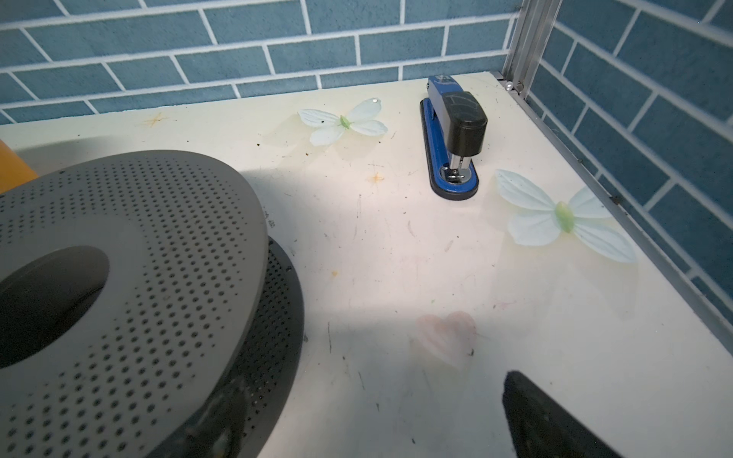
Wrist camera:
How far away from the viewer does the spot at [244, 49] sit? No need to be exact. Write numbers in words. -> three hundred fifty-two millimetres
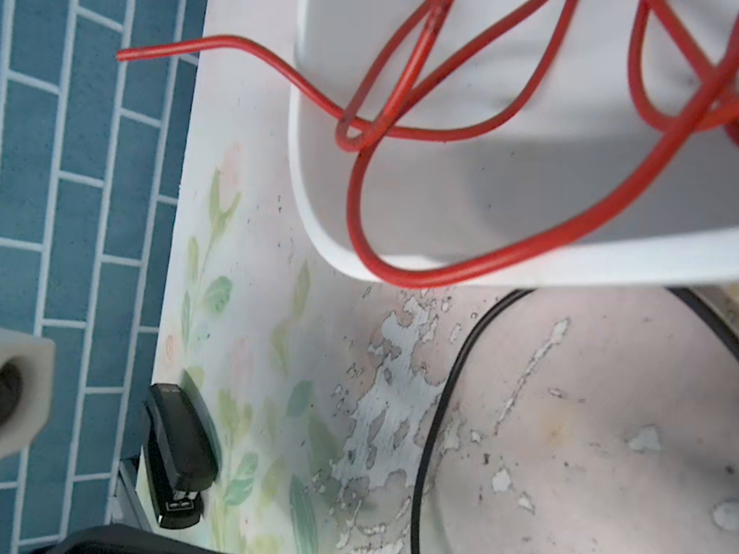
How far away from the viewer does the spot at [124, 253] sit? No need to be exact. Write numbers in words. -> five hundred three millimetres
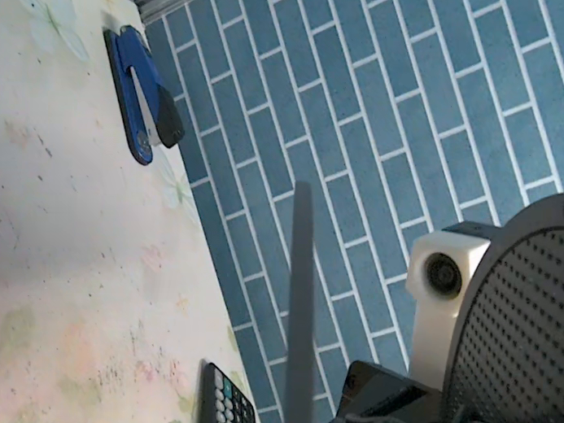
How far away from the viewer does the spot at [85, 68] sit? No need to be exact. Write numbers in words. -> six hundred sixteen millimetres
